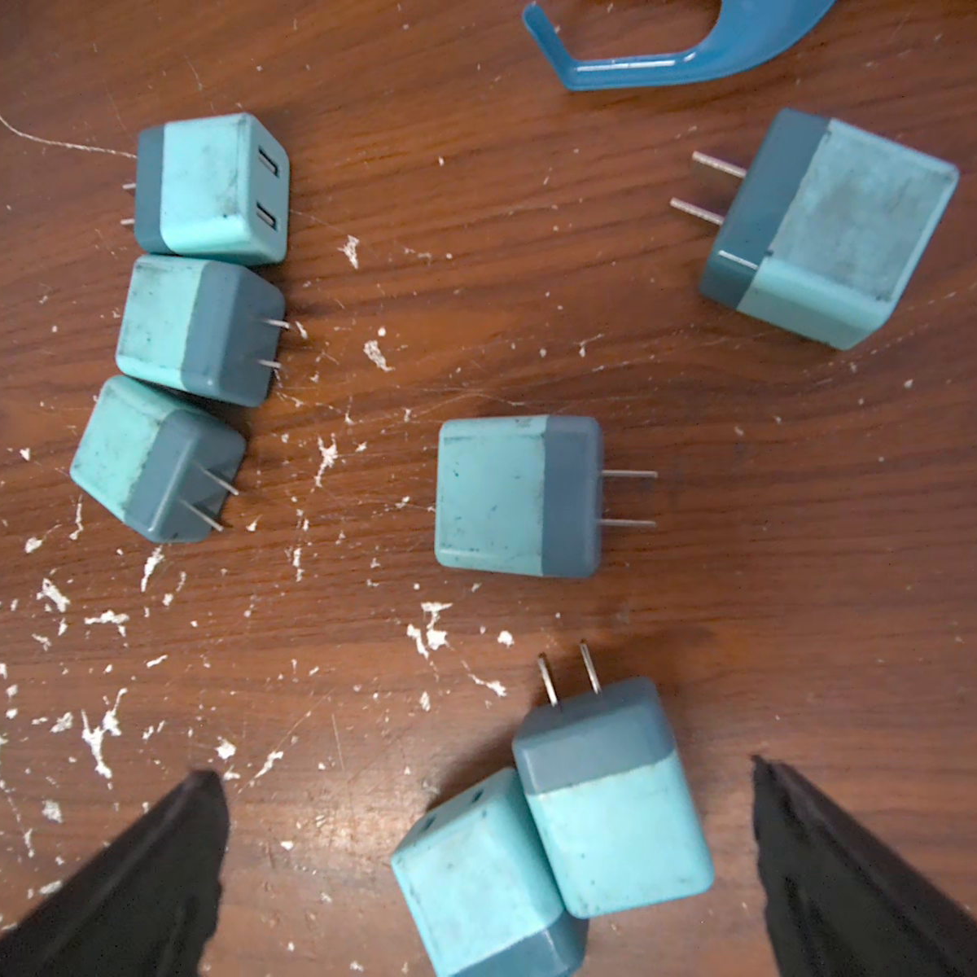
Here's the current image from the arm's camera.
Measured left/right from the fingertips, the teal plug near (155, 462) sits 10.6 cm left.
Along the camera's viewing axis, the teal plug near (155, 462) is 18.5 cm out.
